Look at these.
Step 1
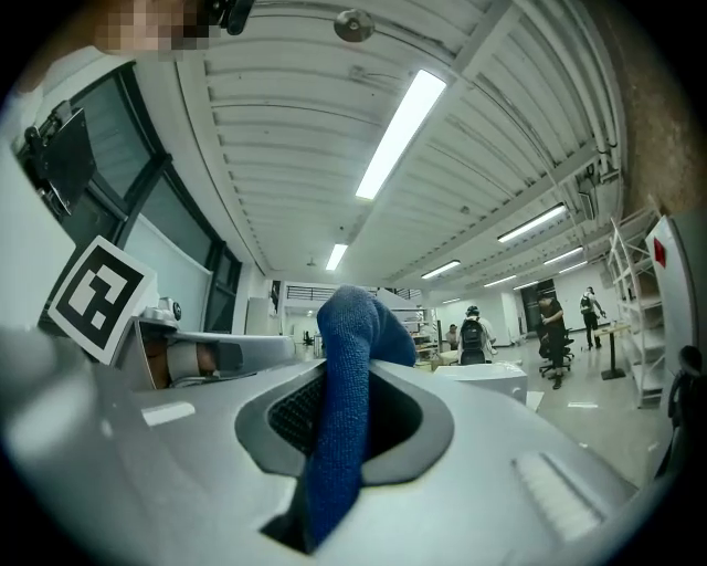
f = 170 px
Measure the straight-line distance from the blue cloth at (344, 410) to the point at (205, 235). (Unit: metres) The real-world distance between the blue cloth at (344, 410) and the point at (205, 235) is approximately 2.87 meters.
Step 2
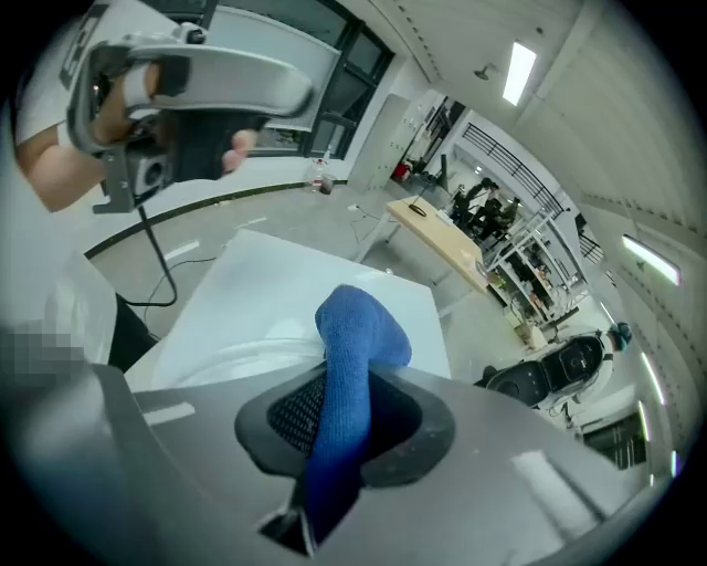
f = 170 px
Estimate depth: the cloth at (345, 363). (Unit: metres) The depth of the cloth at (345, 363) is 0.08 meters.
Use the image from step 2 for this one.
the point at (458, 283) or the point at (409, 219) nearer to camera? Between the point at (458, 283) and the point at (409, 219), the lens is nearest to the point at (409, 219).
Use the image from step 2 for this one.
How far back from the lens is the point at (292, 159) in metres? Along the camera's viewing axis, the point at (292, 159) is 1.95 meters out.
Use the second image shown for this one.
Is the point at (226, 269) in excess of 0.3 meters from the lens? no
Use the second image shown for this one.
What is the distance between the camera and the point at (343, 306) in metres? The point at (343, 306) sits 0.10 meters from the camera.
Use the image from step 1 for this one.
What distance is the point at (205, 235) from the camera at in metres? The point at (205, 235) is at a depth of 1.90 meters.
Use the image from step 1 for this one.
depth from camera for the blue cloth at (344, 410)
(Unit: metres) As far as I can tell, the blue cloth at (344, 410) is 0.07 meters from the camera.
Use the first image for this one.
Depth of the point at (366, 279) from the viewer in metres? The estimated depth of the point at (366, 279) from the camera is 4.62 meters.
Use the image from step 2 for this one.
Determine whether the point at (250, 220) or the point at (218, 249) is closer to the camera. Comparing how far the point at (250, 220) and the point at (218, 249) are from the camera, the nearer is the point at (218, 249).
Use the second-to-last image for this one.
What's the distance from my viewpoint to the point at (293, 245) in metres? The distance from the camera to the point at (293, 245) is 3.07 meters.
